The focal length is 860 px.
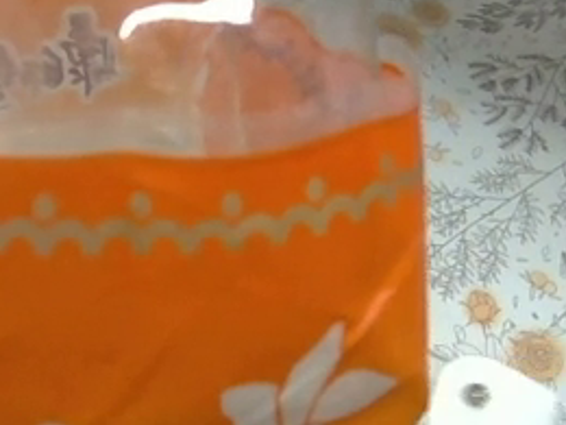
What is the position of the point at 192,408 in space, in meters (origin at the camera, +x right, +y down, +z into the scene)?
(-0.007, 0.015, 0.063)

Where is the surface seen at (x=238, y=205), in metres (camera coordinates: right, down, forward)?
(-0.003, 0.000, 0.063)

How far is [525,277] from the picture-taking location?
530 millimetres

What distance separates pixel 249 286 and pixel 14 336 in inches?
0.70

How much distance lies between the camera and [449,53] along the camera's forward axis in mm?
625

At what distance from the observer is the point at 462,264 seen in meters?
0.523

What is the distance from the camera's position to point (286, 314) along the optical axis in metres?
0.067

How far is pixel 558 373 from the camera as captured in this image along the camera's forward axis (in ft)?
1.634

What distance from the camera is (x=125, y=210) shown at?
0.060 meters

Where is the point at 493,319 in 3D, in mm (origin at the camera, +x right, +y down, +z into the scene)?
(114, 60, 506)

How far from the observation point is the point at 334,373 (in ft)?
0.231

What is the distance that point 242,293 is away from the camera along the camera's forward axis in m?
0.064

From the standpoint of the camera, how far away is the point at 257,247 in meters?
0.064

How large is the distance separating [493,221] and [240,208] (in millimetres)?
501
